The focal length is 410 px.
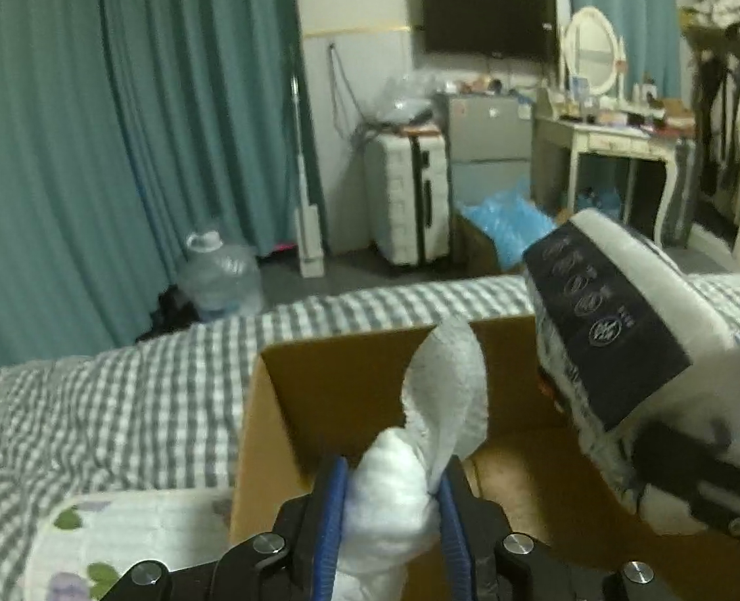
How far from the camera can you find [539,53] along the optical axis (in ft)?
5.569

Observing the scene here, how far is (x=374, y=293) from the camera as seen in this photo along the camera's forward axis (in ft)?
1.328

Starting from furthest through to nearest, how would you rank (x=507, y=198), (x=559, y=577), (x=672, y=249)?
(x=672, y=249) → (x=507, y=198) → (x=559, y=577)

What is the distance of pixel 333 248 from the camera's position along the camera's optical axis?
2.142m

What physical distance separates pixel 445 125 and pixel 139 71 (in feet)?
4.792

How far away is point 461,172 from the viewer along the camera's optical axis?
1.644 metres

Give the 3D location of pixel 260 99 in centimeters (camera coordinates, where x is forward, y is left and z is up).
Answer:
(176.2, 52.9, 99.7)

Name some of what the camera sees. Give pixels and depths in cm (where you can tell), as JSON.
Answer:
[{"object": "white suitcase", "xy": [407, 193], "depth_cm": 164.2}, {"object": "water jug", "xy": [221, 278]}, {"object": "white cloth", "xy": [427, 410], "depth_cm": 10.4}, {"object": "grey checked quilt", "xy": [59, 410], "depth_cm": 33.6}, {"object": "open cardboard box", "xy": [309, 397], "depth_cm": 22.1}, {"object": "dressing table", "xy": [612, 134], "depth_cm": 158.6}]

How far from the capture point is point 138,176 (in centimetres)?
171.0

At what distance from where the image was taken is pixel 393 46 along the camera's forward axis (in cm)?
167.1

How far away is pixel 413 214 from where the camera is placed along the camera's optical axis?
5.561ft

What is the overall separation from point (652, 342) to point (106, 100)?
2.087 m

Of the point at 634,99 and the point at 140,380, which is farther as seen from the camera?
the point at 634,99

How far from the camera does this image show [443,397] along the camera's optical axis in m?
0.102

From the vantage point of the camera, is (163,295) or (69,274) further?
(163,295)

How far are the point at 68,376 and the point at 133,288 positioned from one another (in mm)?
1416

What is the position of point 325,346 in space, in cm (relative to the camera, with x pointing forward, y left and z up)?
(20.4, 2.3, -2.3)

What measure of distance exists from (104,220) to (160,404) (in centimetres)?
147.2
